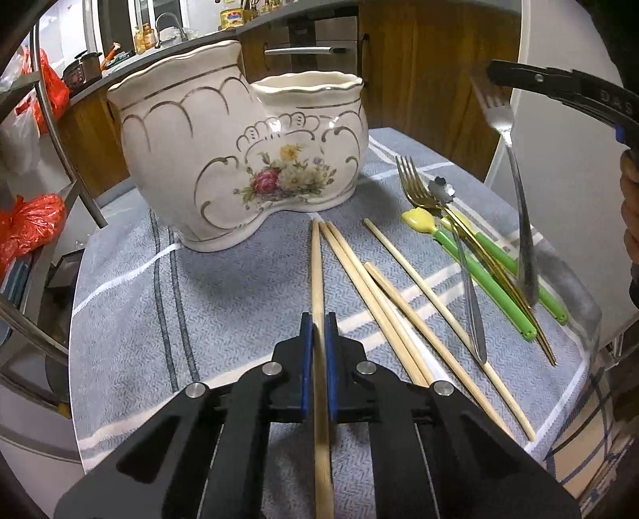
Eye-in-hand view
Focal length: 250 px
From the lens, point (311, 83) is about 0.162 m away.
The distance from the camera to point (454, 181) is 0.217 m.
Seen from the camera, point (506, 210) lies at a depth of 0.188 m.
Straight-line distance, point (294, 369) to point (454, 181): 0.238 m.
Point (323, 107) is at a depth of 0.125 m.
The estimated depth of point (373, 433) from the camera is 0.052 m.
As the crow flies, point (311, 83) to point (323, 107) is 0.066 m.
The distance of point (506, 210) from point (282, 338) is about 0.236 m.
